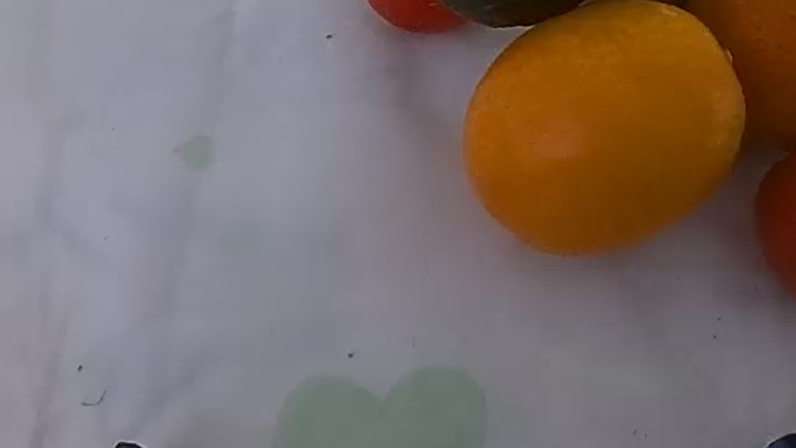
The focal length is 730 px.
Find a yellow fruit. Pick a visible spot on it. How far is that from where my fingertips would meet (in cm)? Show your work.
Where the fingertips would meet: at (455, 429), depth: about 13.1 cm
Yellow fruit: at (607, 118), depth: about 9.5 cm
Ahead = object depth - fingertip depth = 9.5 - 13.1 = -3.6 cm
Right of the fingertips: about 2.0 cm
Down from the fingertips: about -5.1 cm
Total distance = sqrt(ahead^2 + right^2 + down^2) = sqrt((-3.6)^2 + 2.0^2 + (-5.1)^2) = 6.6 cm
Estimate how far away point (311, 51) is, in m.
0.14
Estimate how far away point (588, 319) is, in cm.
11.7
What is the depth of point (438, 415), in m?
0.11
